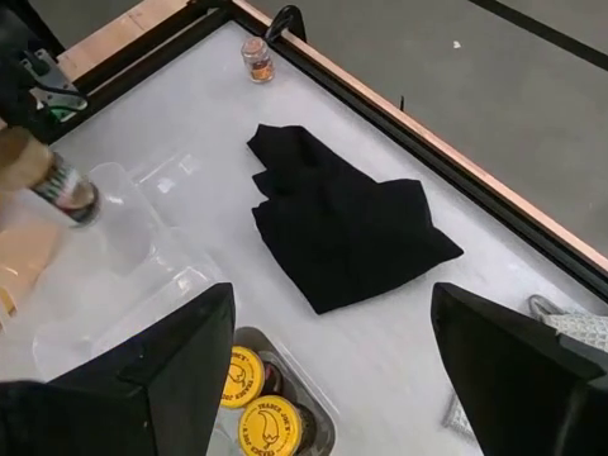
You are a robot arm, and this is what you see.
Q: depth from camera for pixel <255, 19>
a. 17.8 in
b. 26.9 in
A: b. 26.9 in
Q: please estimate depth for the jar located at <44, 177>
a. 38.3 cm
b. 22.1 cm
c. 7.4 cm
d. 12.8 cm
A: a. 38.3 cm
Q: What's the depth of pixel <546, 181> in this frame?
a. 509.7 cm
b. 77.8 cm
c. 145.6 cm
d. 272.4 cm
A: c. 145.6 cm
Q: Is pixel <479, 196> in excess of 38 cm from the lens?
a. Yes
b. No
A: a. Yes
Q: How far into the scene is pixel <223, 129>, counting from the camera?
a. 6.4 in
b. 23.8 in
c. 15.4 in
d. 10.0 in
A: b. 23.8 in
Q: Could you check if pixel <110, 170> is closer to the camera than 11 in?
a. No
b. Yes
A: a. No
